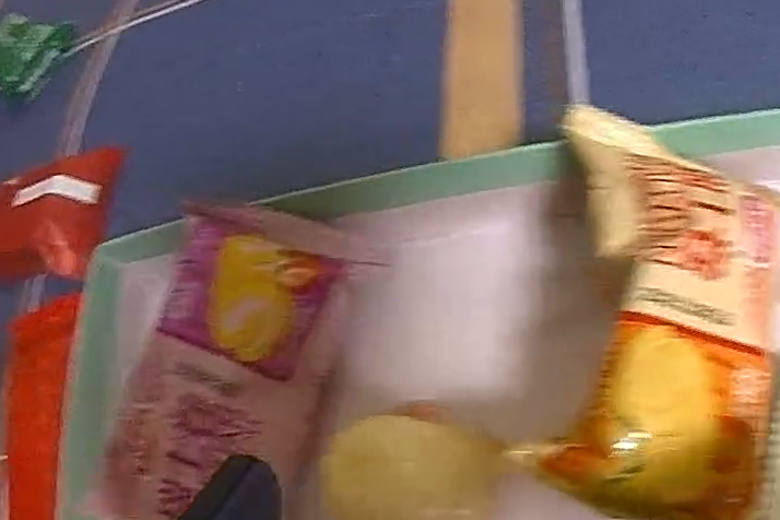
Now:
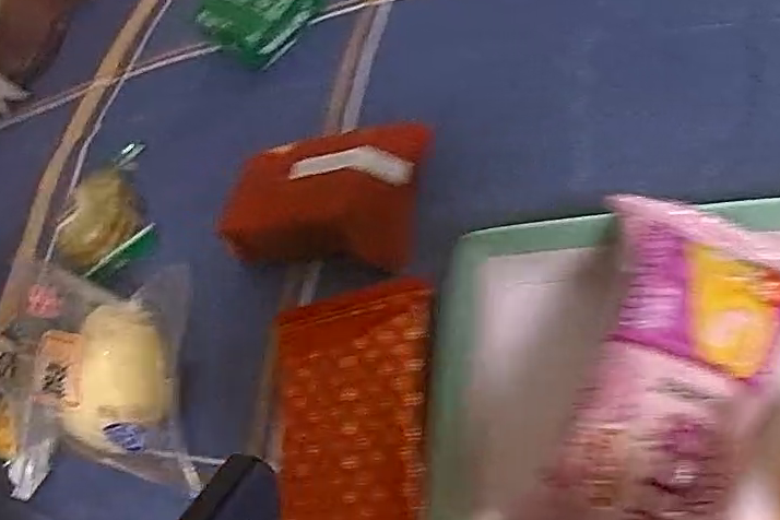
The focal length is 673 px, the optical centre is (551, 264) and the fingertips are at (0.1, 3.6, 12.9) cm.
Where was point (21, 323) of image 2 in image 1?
out of view
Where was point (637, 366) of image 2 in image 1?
[163, 353]
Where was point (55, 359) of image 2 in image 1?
out of view
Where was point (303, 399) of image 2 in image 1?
[18, 398]
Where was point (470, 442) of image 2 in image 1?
[86, 431]
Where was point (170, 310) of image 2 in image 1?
out of view
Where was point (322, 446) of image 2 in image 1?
[29, 440]
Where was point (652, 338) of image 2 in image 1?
[175, 328]
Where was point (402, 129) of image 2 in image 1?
[102, 152]
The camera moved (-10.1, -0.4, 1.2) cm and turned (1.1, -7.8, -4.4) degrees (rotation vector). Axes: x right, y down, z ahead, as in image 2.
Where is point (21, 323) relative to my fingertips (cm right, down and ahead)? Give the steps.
In image 1: out of view, so can't triangulate
Depth ≈ 21.1 cm
Right of the camera ≈ -21.7 cm
Down from the camera ≈ 2.4 cm
Offset = (right, down, depth) - fingertips = (-21.7, 2.4, 21.1) - (0.1, 3.6, 12.9) = (-21.8, -1.2, 8.2) cm
If I closed now, would that point be between the fingertips? no
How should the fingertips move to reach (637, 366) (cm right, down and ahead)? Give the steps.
In image 1: (163, 353)
Lens distortion: too large to triangulate
Depth ≈ 15.5 cm
Right of the camera = (x - centre x) × depth / focal length = (637 - 551) × 15.5 / 673 = 2.0 cm
Down from the camera = (y - centre y) × depth / focal length = (366 - 264) × 15.5 / 673 = 2.3 cm
Offset = (right, down, depth) - fingertips = (2.0, 2.3, 15.5) - (0.1, 3.6, 12.9) = (1.9, -1.3, 2.6) cm
If I closed now, would that point be between the fingertips? no
